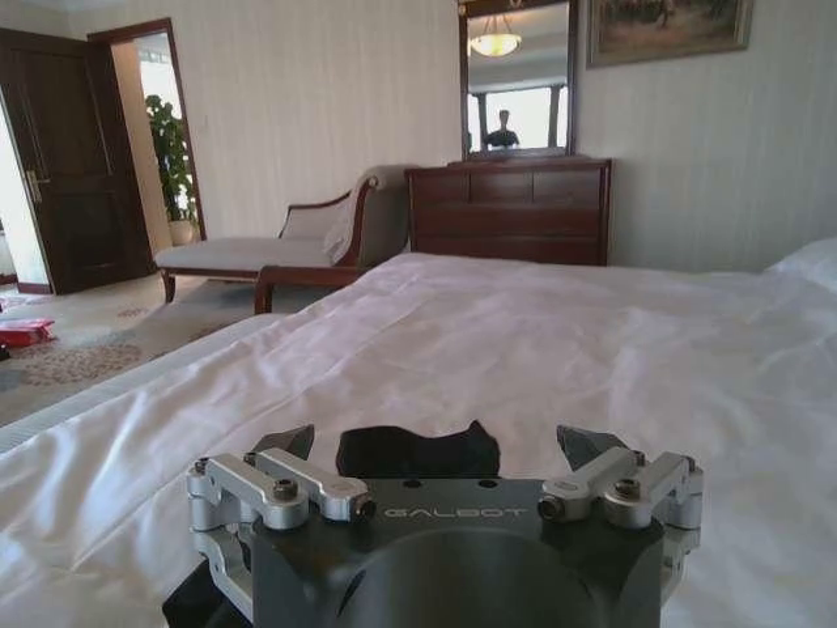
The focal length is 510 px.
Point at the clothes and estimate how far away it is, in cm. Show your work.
Location: (392, 452)
Opposite edges: (337, 451), (499, 449)
Span in pixels = sqrt((499 - 337)**2 + (451 - 449)**2) = 162 px
True span ~ 13.2 cm
Depth = focal length * true span / span in pixels = 510 * 13.2 / 162 = 41.6 cm
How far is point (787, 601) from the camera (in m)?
0.347
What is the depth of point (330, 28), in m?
3.445
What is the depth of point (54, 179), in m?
4.038
